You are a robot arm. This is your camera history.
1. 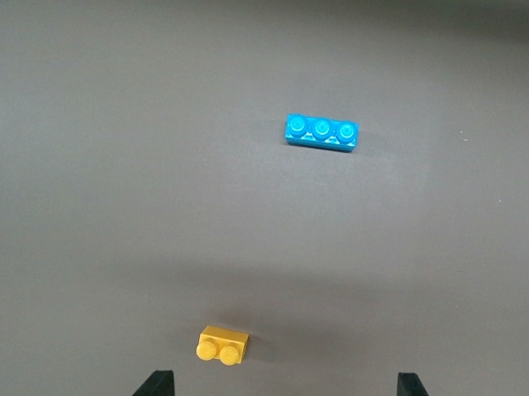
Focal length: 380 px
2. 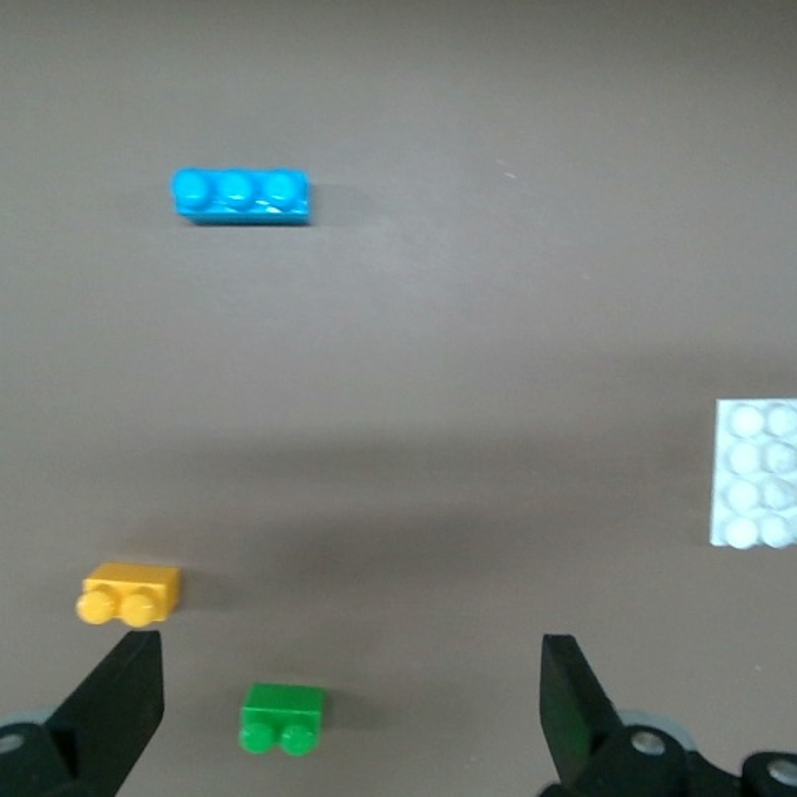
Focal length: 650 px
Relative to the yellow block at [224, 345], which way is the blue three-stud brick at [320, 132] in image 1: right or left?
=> right
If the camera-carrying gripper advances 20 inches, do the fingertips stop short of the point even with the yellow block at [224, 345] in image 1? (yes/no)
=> No.
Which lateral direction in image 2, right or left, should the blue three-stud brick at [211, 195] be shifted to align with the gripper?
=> right
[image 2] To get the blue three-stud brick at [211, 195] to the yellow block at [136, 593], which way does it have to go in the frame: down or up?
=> down
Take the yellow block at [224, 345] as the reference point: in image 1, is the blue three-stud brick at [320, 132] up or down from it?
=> up
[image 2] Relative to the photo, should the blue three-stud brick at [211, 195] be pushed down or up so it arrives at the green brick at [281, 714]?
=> down
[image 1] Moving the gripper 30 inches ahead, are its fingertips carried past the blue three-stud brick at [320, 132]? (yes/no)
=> Yes.
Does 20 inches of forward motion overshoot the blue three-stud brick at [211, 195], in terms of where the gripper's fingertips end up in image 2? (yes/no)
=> Yes.
